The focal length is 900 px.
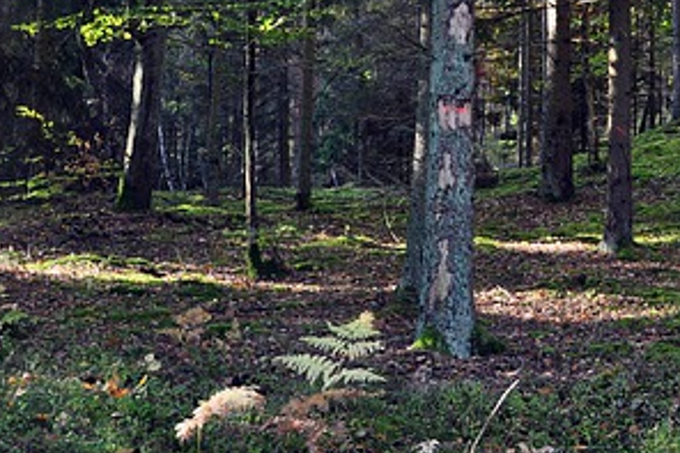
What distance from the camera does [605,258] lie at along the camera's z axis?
584 inches

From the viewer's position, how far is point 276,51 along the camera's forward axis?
99.2 ft

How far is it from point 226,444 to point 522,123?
2763 cm

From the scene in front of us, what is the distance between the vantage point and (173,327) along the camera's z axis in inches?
403

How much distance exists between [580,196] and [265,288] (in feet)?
36.1

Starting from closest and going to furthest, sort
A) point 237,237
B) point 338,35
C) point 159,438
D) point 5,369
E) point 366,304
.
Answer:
1. point 159,438
2. point 5,369
3. point 366,304
4. point 237,237
5. point 338,35

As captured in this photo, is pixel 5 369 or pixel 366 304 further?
pixel 366 304

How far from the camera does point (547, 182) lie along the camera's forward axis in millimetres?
21459

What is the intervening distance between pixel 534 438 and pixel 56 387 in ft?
11.8

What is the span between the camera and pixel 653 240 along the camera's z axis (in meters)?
16.4

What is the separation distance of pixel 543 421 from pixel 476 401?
56cm

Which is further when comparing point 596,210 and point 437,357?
point 596,210

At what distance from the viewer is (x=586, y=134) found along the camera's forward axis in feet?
104

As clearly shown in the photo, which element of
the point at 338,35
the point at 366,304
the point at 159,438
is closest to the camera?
the point at 159,438

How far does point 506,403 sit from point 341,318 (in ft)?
14.2

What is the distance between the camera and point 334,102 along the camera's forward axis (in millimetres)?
38679

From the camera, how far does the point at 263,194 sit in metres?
27.6

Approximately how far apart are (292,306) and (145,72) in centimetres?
1033

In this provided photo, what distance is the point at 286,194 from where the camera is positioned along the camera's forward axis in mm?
27668

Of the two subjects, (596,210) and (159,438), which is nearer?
(159,438)

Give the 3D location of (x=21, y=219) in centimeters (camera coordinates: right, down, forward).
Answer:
(-637, -21, 1976)

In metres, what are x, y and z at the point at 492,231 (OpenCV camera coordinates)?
(3.23, 0.11, 18.96)

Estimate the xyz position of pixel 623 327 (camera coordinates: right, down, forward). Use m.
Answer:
(3.17, 1.14, 9.94)
